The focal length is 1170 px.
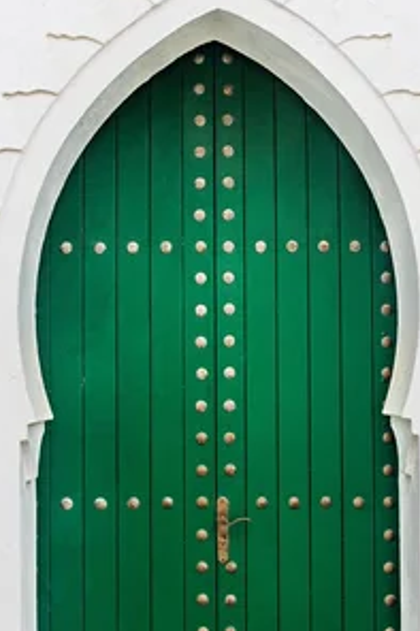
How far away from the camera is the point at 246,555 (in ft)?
12.9

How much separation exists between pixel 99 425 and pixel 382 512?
3.27 ft

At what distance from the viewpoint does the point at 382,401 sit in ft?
12.9

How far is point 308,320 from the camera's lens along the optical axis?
3939 mm

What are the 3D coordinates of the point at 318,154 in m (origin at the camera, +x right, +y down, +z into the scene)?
(0.37, -0.55, 3.96)

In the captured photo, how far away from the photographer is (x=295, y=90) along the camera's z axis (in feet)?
12.9

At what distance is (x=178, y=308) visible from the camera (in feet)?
12.9

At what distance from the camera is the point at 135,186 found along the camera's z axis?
3948 millimetres

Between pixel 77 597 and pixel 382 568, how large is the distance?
40.4 inches

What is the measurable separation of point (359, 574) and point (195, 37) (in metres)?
1.87

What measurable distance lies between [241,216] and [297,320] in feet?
1.32

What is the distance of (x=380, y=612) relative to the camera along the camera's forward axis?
12.9 feet

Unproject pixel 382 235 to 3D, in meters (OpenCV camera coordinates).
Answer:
(0.58, -0.27, 3.94)

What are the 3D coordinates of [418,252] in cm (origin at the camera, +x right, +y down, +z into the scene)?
(65, -20, 364)

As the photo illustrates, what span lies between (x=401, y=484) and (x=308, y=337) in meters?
0.58

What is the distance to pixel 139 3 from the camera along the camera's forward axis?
366 cm

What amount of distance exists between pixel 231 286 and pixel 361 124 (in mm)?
695

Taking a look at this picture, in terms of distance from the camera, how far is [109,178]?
3946mm
